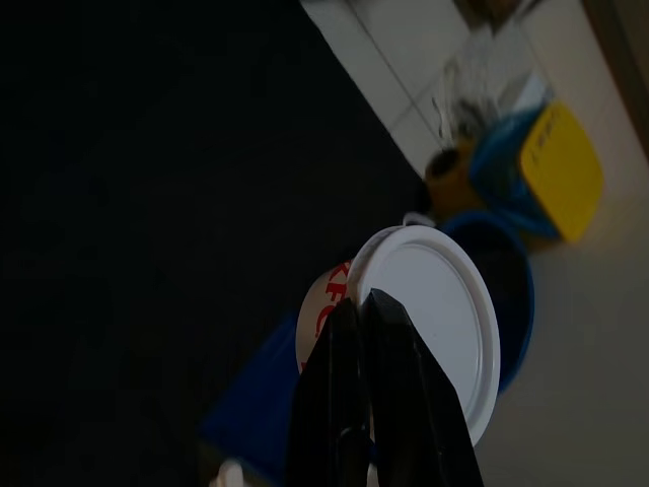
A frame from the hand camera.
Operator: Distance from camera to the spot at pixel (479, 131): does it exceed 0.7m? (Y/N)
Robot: Y
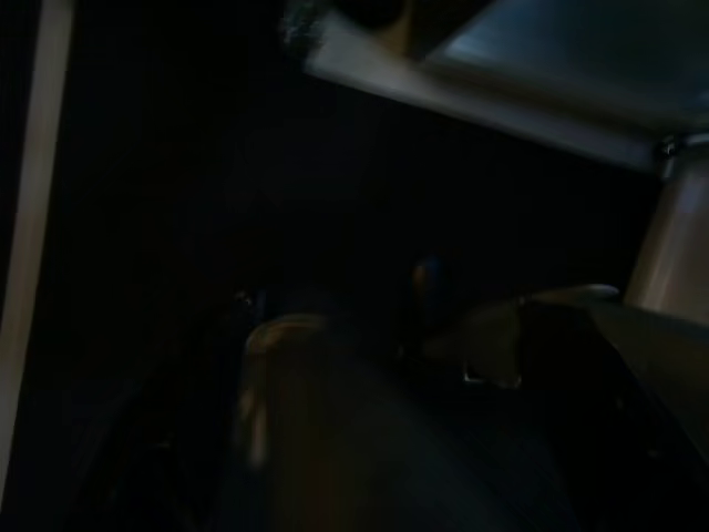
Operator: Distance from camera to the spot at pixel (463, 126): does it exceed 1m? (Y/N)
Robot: N
